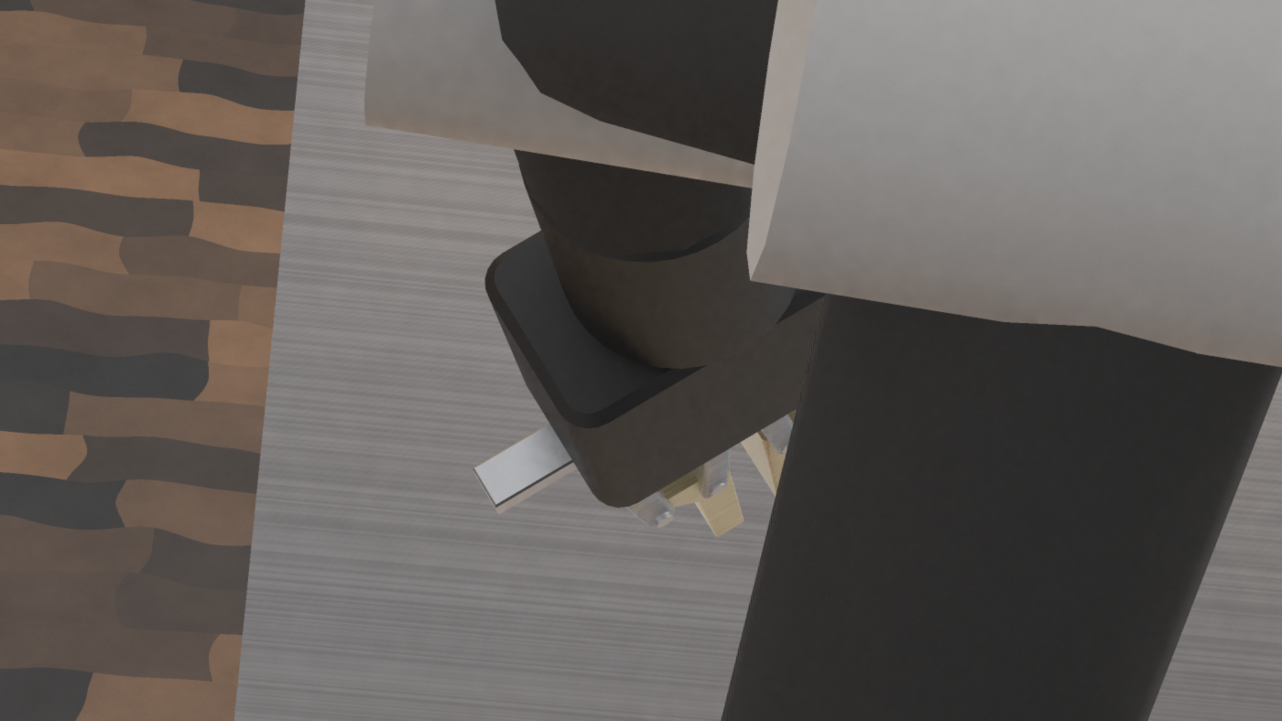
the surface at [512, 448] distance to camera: 29.7in
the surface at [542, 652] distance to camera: 45.3in
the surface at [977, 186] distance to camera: 12.5in
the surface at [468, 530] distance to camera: 43.8in
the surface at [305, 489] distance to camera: 43.3in
